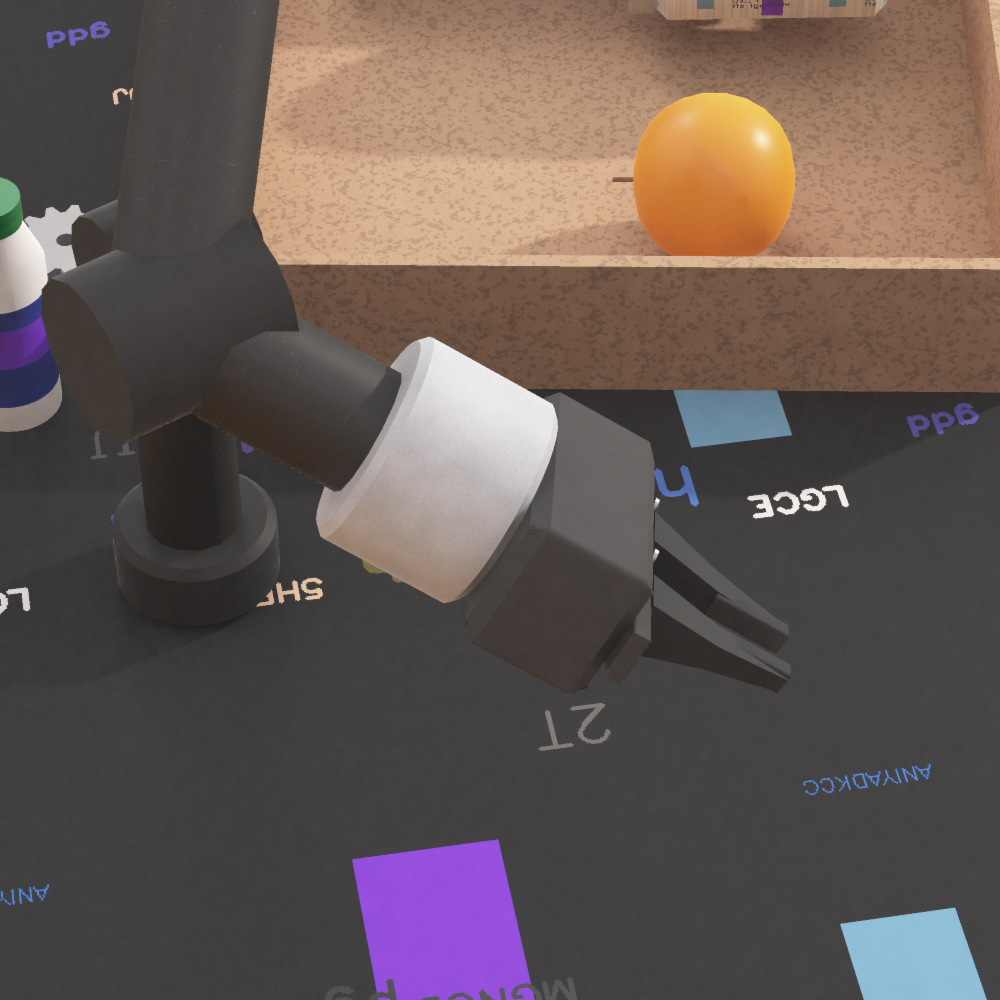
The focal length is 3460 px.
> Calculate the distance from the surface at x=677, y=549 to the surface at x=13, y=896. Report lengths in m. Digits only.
0.41
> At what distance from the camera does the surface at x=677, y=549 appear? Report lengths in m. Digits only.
1.11
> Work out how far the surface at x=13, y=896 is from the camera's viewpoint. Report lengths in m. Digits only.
1.40
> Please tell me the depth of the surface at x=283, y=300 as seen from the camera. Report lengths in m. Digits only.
1.05
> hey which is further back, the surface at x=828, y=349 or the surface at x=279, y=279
surface at x=828, y=349
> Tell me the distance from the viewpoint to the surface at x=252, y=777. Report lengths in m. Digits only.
1.44
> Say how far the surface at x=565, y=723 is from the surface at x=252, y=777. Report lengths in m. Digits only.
0.13
